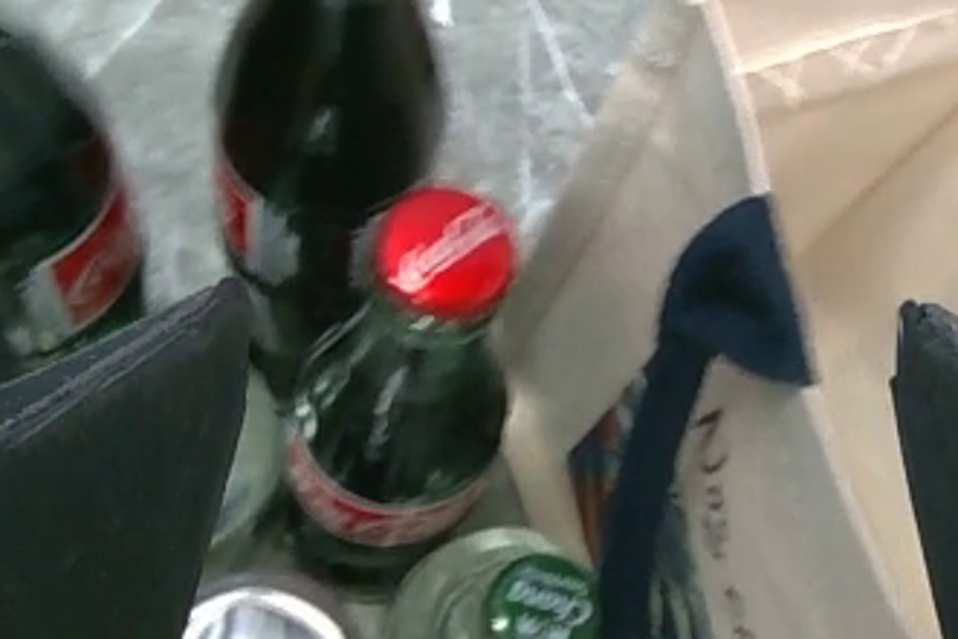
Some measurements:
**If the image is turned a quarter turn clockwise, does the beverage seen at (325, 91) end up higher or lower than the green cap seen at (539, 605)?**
higher

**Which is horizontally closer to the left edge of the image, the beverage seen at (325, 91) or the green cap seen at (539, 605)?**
the beverage

